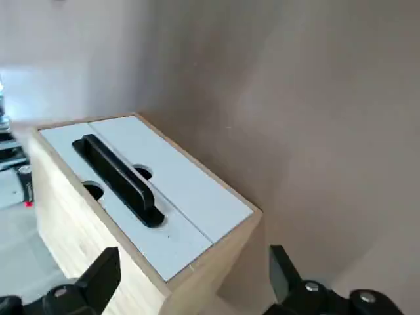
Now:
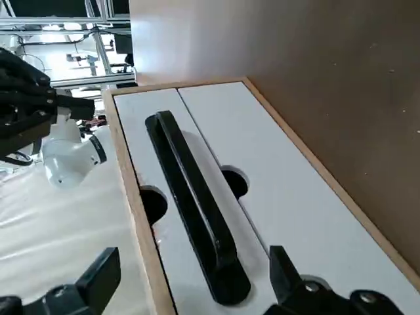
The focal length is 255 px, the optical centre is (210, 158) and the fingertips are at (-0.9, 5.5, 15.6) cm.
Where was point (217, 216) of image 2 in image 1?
[140, 181]
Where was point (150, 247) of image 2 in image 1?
[100, 210]
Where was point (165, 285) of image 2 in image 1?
[115, 226]
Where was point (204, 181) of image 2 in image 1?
[127, 166]
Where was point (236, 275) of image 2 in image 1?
[154, 213]
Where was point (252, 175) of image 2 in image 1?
[153, 167]
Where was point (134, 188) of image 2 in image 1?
[79, 183]
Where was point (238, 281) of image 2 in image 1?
[156, 216]
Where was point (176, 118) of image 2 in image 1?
[98, 138]
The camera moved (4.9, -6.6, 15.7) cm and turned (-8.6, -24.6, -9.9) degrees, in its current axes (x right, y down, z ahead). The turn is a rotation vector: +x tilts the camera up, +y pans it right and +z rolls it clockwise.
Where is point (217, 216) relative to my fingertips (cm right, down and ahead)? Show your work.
Match in image 1: (140, 181)
Lens distortion: small
With the camera's turn undone = (140, 181) rotated by (8.6, 24.6, 9.9) degrees = (252, 140)
Disparity in y = 140 − 216 = -76 px
Pixels from centre = 140 − 158 = -18 px
Depth = (focal length × move down − pixels from centre × move ahead) ÷ disparity = (255 × (-6.6) − (-18) × 15.7) ÷ (-76) = (-1683 − (-282.6)) ÷ (-76) = -1400.4 ÷ (-76) = 18.4 cm
Right of the camera = (x − centre x) × depth ÷ focal length = (217 − 210) × 18.4 ÷ 255 = 0.5 cm
Down from the camera = (y − centre y) × depth ÷ focal length = (216 − 158) × 18.4 ÷ 255 = 4.2 cm
From the fingertips = (right, down, depth) − fingertips = (0.5, 4.2, 18.4) − (-0.9, 5.5, 15.6) = (1.4, -1.3, 2.8) cm
Between the fingers? no
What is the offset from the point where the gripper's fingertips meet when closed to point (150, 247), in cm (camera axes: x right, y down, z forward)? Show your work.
Match in image 1: (100, 210)
Lens distortion: small
With the camera's turn undone = (100, 210) rotated by (8.6, 24.6, 9.9) degrees = (213, 159)
Disparity in y = 159 − 247 = -88 px
Pixels from centre = 159 − 158 = 1 px
Depth = (focal length × move down − pixels from centre × move ahead) ÷ disparity = (255 × (-6.6) − 1 × 15.7) ÷ (-88) = (-1683 − 15.7) ÷ (-88) = -1698.7 ÷ (-88) = 19.3 cm
Right of the camera = (x − centre x) × depth ÷ focal length = (150 − 210) × 19.3 ÷ 255 = -4.5 cm
Down from the camera = (y − centre y) × depth ÷ focal length = (247 − 158) × 19.3 ÷ 255 = 6.7 cm
From the fingertips = (right, down, depth) − fingertips = (-4.5, 6.7, 19.3) − (-0.9, 5.5, 15.6) = (-3.6, 1.2, 3.7) cm
Between the fingers? no
